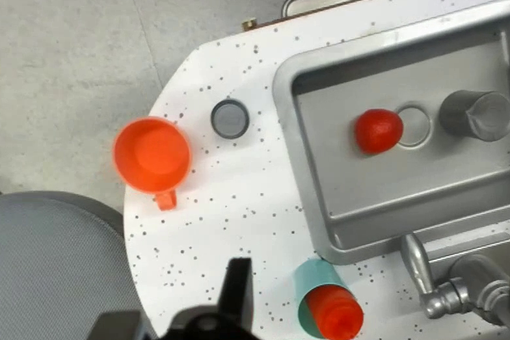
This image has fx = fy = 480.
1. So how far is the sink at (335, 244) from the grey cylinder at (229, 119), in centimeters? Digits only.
15.0
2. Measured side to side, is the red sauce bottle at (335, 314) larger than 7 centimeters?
no
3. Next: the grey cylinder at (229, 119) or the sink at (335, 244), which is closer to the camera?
grey cylinder
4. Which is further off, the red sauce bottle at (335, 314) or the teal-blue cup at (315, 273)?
teal-blue cup
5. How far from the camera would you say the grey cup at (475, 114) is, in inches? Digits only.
16.0
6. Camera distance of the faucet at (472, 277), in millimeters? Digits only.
387
